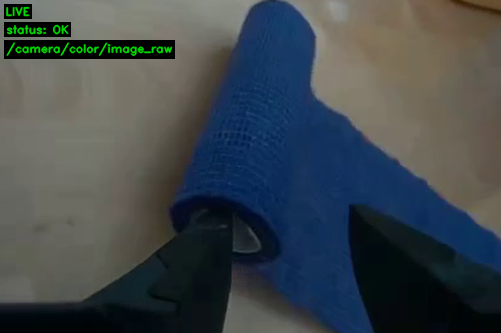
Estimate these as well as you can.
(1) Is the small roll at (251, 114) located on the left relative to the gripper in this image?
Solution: yes
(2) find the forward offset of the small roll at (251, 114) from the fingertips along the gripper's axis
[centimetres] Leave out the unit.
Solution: 2.9
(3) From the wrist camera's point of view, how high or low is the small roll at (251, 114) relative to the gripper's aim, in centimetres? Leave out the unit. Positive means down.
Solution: -2.3
